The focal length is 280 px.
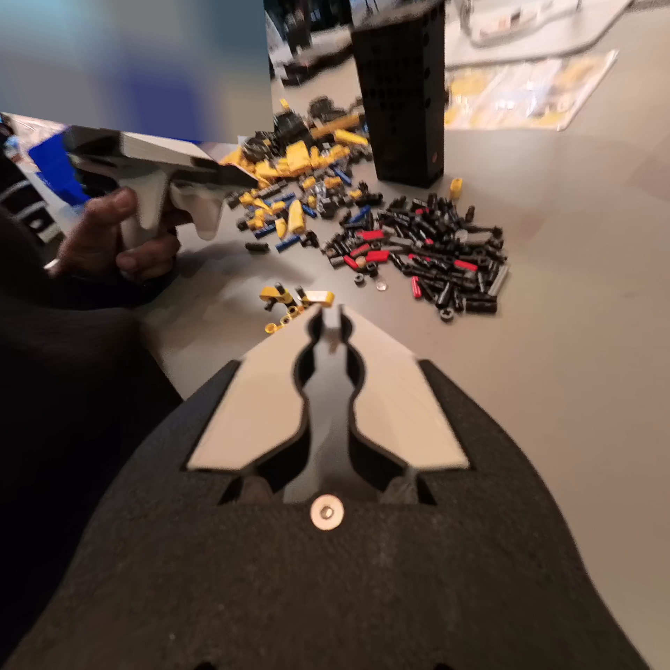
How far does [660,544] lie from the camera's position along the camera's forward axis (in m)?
0.094

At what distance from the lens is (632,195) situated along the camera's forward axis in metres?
0.171

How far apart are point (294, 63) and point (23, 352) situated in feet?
2.050

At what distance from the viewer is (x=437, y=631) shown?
0.129 feet

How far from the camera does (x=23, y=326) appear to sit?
0.554 ft

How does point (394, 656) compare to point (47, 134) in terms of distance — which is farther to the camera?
point (47, 134)

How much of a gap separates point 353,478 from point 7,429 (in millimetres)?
166

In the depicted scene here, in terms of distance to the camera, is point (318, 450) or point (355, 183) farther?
point (355, 183)

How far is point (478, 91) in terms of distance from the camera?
0.299 meters

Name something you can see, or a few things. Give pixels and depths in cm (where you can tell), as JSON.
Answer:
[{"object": "tall black perforated block", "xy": [402, 101], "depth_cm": 19.8}, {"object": "assembly", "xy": [297, 295]}]

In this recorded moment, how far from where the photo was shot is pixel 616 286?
0.145 m

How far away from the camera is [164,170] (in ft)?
0.616

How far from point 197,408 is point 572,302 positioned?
18.1 cm

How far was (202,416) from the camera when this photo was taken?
75mm

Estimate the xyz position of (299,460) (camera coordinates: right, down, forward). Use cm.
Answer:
(-0.9, 3.2, 7.2)

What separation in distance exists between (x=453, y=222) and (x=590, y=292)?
0.090m

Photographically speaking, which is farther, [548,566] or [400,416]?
[400,416]

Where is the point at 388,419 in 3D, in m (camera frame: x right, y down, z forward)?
(0.014, 0.023, 0.075)
